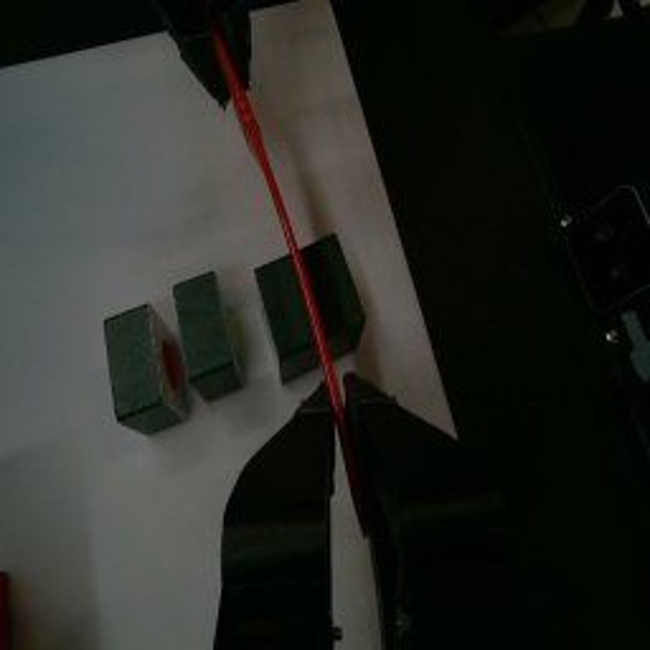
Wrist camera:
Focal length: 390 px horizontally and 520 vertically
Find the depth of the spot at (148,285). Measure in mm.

Around 219 mm.

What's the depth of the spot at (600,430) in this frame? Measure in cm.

Estimated at 20.1 cm.

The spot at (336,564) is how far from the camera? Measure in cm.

18.1 cm from the camera.

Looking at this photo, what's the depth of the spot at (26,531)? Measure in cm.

Its depth is about 18.2 cm.

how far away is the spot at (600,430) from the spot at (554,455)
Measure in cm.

It comes to 2.8 cm.

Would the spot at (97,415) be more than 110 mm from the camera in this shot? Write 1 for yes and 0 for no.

1

